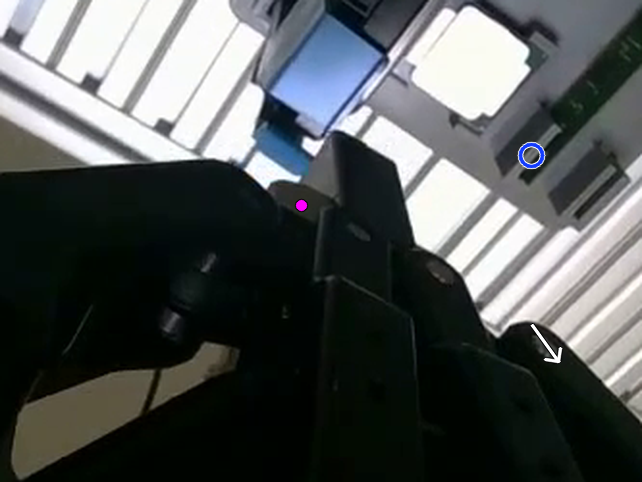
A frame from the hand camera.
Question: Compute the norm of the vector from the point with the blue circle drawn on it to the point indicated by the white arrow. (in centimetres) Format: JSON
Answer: {"value_cm": 24.8}

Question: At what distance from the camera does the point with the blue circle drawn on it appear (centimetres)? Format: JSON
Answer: {"value_cm": 34.7}

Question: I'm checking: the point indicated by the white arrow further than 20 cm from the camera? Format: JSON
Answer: {"value": false}

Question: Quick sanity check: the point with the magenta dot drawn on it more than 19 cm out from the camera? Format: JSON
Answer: {"value": false}

